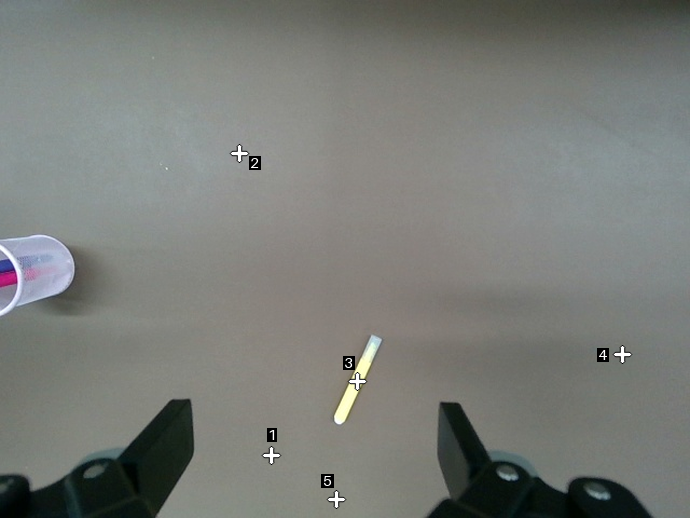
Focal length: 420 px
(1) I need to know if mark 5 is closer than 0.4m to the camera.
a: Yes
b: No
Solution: b
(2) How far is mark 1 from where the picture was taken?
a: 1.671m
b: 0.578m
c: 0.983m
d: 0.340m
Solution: b
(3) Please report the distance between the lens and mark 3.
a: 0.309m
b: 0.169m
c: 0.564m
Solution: c
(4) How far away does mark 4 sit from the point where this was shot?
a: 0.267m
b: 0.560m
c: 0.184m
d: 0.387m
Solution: b
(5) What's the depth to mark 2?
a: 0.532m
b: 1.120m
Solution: a
